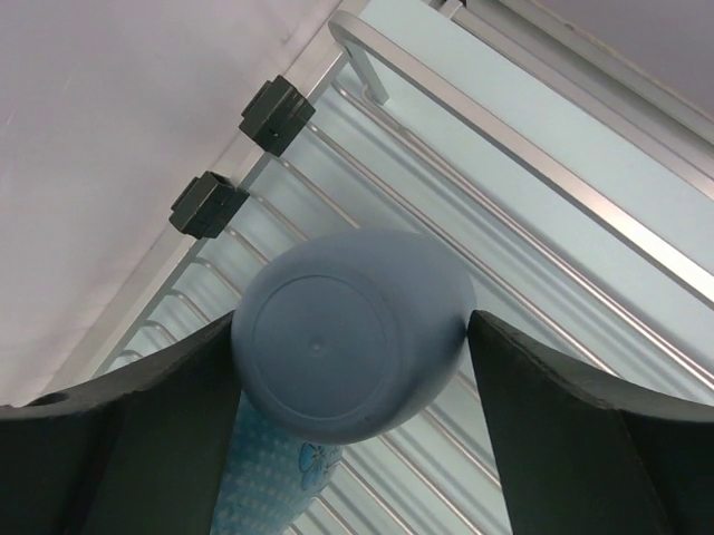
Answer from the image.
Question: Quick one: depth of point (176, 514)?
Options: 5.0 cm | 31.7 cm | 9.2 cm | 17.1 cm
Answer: 9.2 cm

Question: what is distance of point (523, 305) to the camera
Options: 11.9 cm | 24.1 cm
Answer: 24.1 cm

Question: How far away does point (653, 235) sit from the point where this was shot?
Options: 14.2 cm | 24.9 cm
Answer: 14.2 cm

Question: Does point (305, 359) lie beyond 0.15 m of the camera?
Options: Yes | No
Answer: No

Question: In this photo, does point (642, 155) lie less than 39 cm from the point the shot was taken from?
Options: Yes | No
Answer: Yes

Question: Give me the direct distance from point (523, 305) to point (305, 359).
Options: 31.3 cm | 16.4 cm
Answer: 16.4 cm

